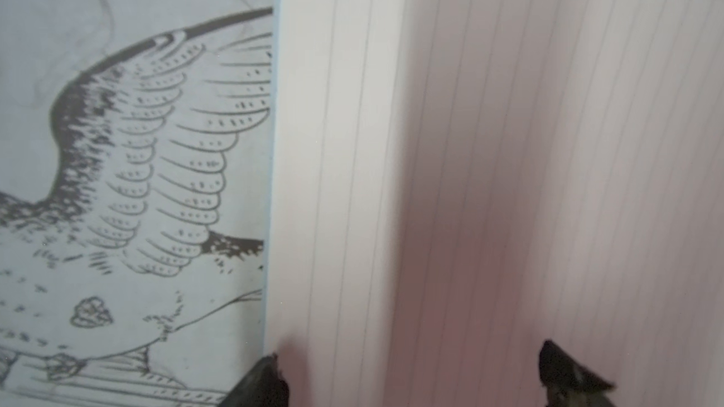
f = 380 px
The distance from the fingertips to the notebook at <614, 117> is 4 inches.
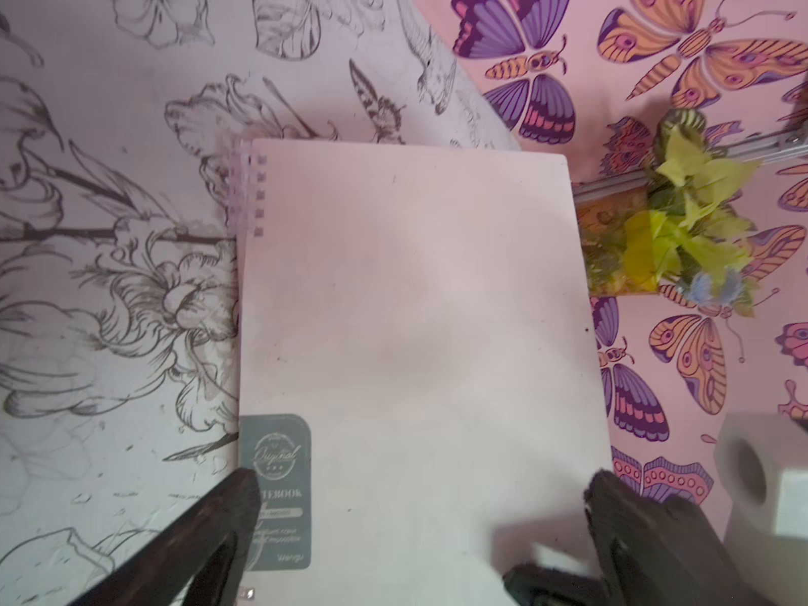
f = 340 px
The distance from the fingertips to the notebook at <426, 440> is 3 inches.
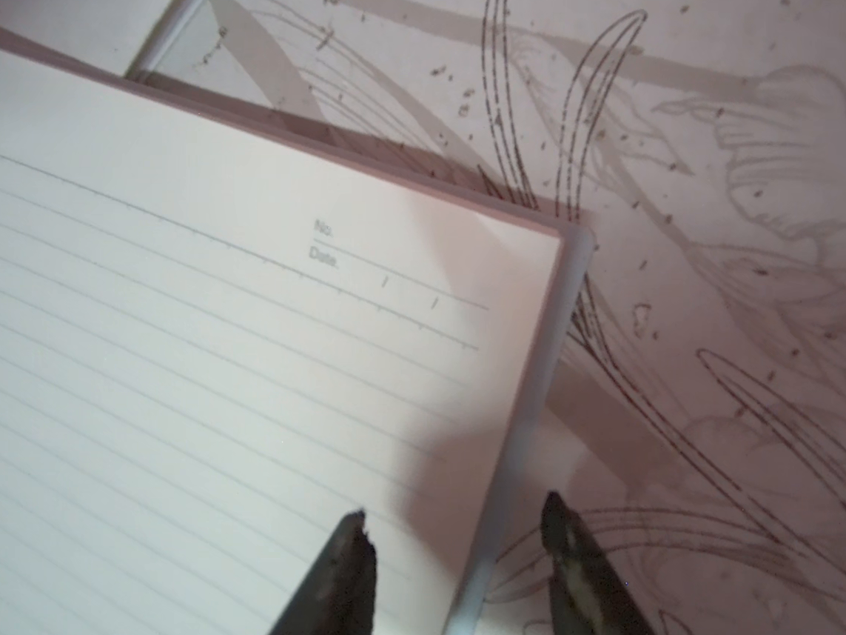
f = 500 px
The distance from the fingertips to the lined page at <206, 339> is 3 inches.
